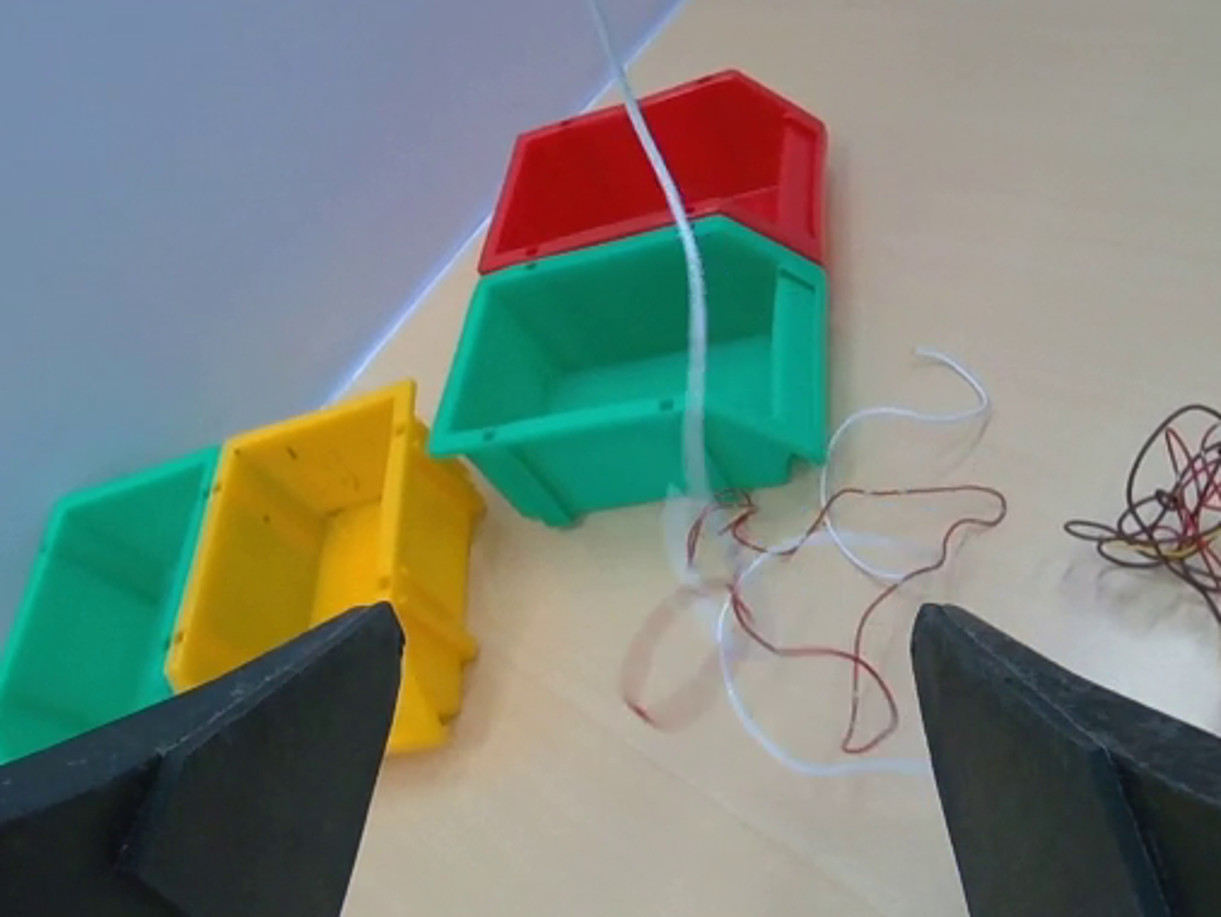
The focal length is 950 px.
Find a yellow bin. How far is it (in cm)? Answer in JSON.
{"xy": [334, 517], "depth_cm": 55.5}
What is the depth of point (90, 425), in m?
0.535
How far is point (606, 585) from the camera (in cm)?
46.7
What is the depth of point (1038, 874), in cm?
10.0
